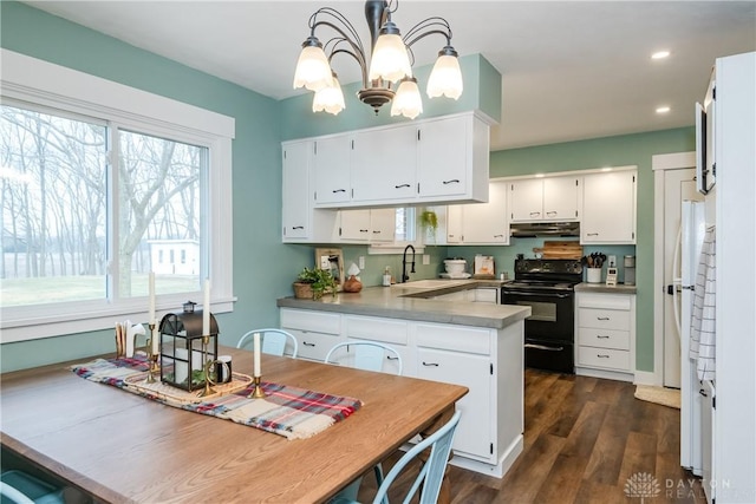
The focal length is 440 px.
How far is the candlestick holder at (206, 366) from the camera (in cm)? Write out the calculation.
Endpoints: (208, 334), (207, 397)
Real size ≈ 23.2 cm
Apparent size = √((208 - 207)² + (397 - 334)²) = 63 px
Depth = focal length · real size / apparent size = 440 · 23.2 / 63 = 162.0 cm
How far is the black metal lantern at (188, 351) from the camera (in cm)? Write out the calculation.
Endpoints: (187, 302), (187, 391)
Real size ≈ 33.6 cm
Apparent size = 391 - 302 = 89 px
Depth = focal length · real size / apparent size = 440 · 33.6 / 89 = 166.1 cm
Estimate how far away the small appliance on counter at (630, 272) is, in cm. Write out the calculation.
Endpoints: (629, 254), (629, 285)
Real size ≈ 31.7 cm
Apparent size = 285 - 254 = 31 px
Depth = focal length · real size / apparent size = 440 · 31.7 / 31 = 449.9 cm
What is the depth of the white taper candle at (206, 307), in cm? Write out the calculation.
Endpoints: (206, 279), (206, 337)
Real size ≈ 21.1 cm
Apparent size = 337 - 279 = 58 px
Depth = focal length · real size / apparent size = 440 · 21.1 / 58 = 160.1 cm
